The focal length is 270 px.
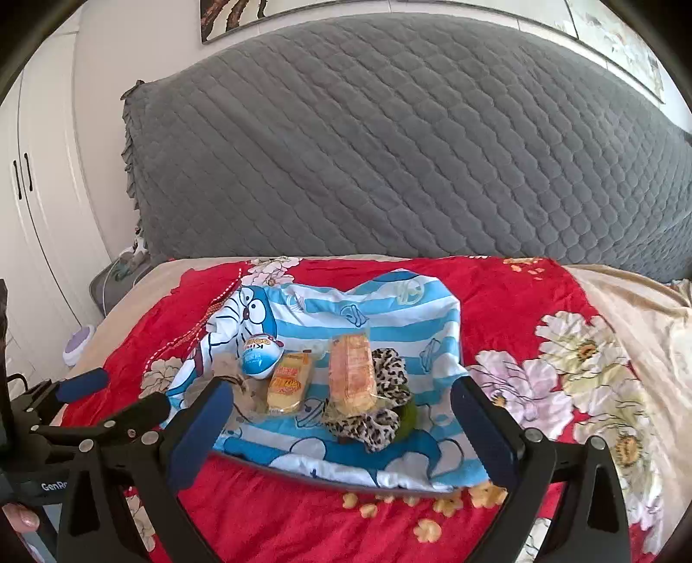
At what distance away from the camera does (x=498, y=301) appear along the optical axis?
0.330m

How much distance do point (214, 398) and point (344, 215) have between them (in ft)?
1.589

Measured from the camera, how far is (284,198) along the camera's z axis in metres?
0.528

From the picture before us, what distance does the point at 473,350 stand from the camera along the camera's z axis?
285 mm

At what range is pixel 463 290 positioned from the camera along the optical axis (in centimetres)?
36.5

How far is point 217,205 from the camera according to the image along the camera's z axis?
55.7 cm

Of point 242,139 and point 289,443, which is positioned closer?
point 289,443

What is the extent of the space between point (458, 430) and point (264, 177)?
0.563 m

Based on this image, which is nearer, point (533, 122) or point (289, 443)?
point (289, 443)

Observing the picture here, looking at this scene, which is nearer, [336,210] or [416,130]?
[416,130]

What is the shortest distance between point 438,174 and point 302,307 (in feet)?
1.178

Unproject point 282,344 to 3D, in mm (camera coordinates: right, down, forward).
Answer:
(-74, 50, 312)

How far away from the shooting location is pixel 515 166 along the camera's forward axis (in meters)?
0.399

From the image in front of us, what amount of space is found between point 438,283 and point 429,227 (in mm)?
249

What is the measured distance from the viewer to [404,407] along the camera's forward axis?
0.225m

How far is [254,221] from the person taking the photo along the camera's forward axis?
56.4 cm

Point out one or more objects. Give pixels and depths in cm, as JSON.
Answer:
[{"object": "grey quilted headboard cover", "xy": [389, 152], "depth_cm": 44.8}, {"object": "leopard-print scrunchie", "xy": [385, 403], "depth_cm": 21.2}, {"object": "flat tray", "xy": [303, 474], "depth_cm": 17.7}]

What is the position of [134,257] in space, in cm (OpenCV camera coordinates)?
(-77.7, -16.6, 75.2)
